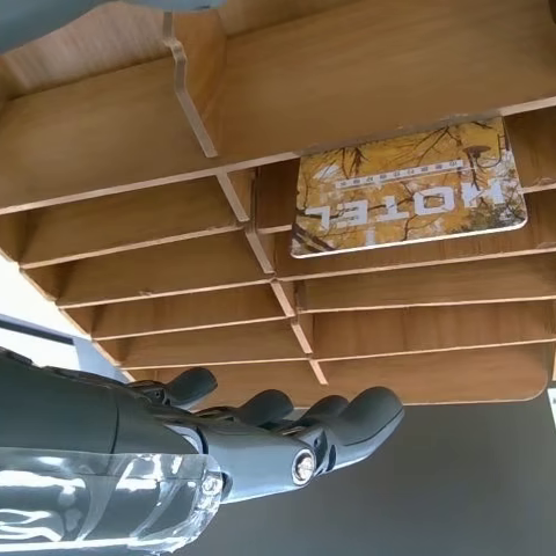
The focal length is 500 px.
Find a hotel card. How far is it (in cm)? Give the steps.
Location: (414, 187)
Edge pixels: (296, 202), (516, 172)
Size in pixels = √((516 - 296)² + (202 - 172)²) = 222 px
Physical size ≈ 5.2 cm
Distance = focal length × physical size / size in pixels = 500 × 5.2 / 222 = 11.7 cm
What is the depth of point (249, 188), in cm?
16.7
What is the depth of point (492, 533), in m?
0.27
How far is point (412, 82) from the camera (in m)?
0.13
